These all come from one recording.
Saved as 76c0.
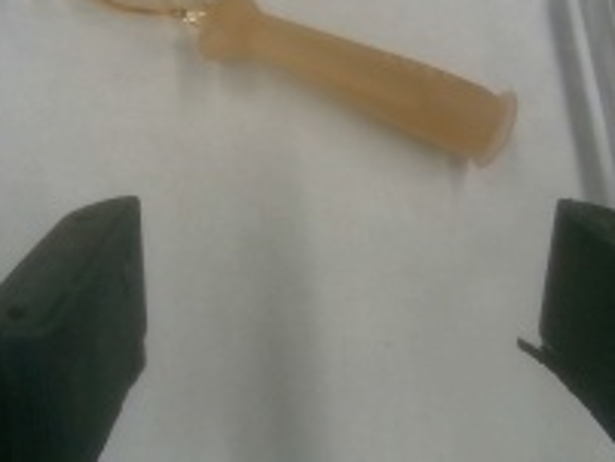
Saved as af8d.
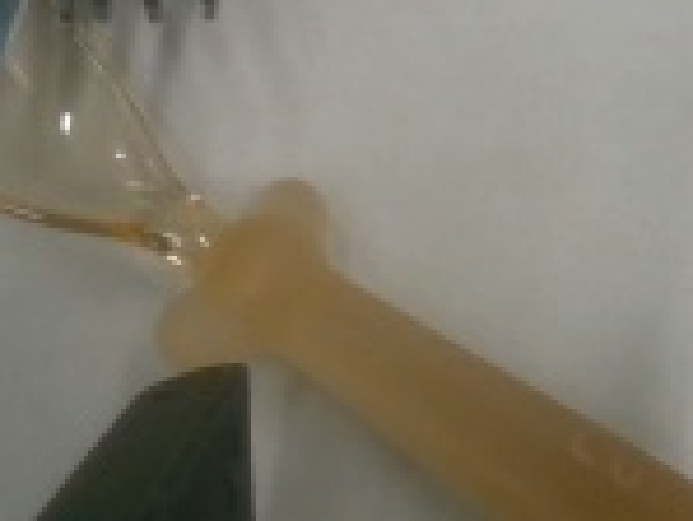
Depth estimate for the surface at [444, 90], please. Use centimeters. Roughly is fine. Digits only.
13
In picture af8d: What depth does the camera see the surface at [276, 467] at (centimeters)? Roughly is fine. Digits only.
12
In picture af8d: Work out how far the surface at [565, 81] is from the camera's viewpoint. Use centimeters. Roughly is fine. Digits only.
13
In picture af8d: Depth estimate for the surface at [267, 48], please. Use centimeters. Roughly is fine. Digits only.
12
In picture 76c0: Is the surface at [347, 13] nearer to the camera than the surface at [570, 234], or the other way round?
surface at [570, 234]
